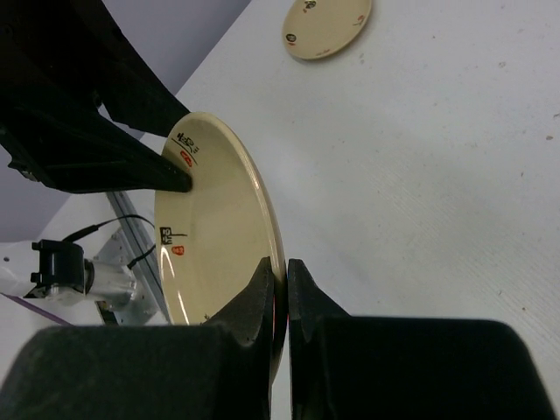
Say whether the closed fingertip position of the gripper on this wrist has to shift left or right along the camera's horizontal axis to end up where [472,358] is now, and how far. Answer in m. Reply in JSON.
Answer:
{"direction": "right", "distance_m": 0.020}

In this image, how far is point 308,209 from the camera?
1.563 ft

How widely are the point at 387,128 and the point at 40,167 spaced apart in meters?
0.387

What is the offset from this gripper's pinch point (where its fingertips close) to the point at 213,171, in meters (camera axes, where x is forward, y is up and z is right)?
(0.042, 0.046, -0.037)

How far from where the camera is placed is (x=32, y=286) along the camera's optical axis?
0.450 meters

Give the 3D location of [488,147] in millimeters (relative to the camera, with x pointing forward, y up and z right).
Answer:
(386, 73, 231)

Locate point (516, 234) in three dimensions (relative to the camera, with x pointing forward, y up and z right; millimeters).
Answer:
(351, -23, 240)

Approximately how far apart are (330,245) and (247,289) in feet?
1.148

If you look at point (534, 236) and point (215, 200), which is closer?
point (215, 200)

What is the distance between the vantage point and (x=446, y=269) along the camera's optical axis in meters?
0.374

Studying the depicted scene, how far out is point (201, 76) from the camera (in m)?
0.665

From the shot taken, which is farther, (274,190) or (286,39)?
(286,39)

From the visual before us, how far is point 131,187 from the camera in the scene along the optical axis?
21.4cm

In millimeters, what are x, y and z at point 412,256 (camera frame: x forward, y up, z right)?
(395, -51, 148)

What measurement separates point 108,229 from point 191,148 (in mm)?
559

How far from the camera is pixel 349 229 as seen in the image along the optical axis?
17.32 inches

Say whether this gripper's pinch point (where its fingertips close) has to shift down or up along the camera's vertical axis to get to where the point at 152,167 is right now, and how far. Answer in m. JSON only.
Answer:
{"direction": "up", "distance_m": 0.049}

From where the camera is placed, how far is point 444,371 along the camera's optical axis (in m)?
0.032

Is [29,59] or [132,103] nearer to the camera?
[29,59]

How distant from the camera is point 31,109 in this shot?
154 mm

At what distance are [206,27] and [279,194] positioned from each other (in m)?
0.419

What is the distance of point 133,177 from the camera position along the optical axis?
0.207m

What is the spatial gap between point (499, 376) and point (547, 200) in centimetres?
40.2

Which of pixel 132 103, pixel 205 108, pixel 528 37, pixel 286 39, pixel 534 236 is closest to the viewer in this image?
pixel 132 103

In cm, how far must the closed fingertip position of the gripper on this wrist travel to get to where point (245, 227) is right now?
3.7

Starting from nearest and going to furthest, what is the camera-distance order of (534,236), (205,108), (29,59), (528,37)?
(29,59), (534,236), (528,37), (205,108)

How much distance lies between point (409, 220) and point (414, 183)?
0.047 meters
